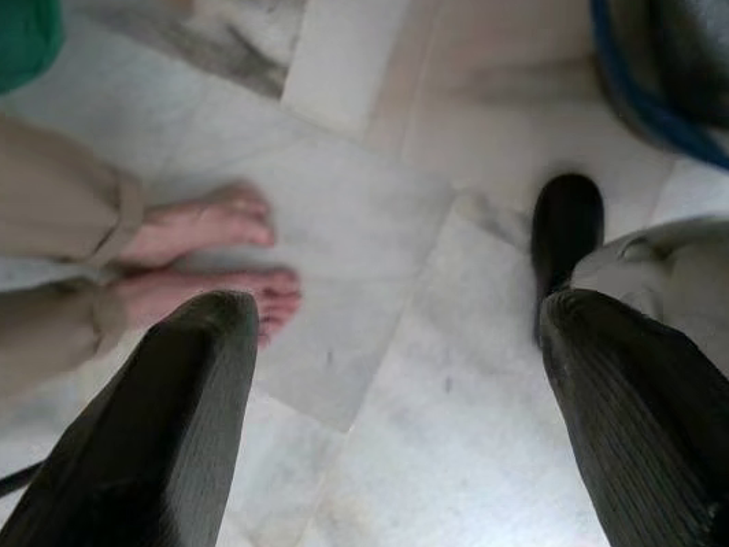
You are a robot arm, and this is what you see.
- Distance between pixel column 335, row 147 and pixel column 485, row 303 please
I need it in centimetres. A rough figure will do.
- Close to 24 cm.
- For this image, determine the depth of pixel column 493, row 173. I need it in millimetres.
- Depth: 591 mm.
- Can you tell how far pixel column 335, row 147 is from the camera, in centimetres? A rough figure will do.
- It's 62 cm away.
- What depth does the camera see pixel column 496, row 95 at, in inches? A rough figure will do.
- Close to 23 in.
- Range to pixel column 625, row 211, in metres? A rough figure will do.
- That's 0.57 m.
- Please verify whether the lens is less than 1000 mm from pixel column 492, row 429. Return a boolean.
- true
